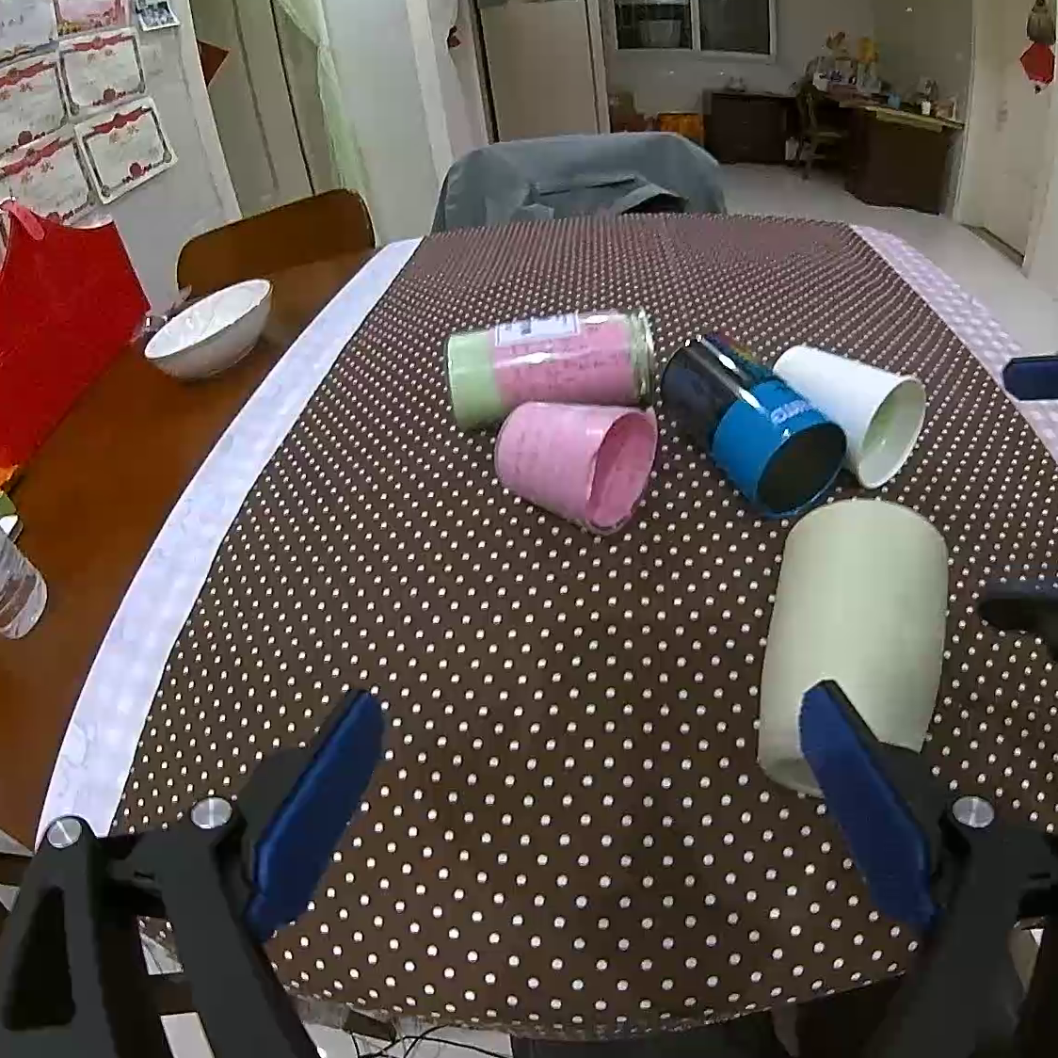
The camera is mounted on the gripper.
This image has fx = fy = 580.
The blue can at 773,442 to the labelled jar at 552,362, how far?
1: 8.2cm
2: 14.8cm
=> 2
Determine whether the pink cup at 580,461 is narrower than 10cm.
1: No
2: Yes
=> 2
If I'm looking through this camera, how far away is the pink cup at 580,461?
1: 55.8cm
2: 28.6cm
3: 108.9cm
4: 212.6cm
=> 2
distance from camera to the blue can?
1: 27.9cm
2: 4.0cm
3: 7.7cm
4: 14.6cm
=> 1
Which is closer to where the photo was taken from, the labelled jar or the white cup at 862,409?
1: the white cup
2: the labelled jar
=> 1
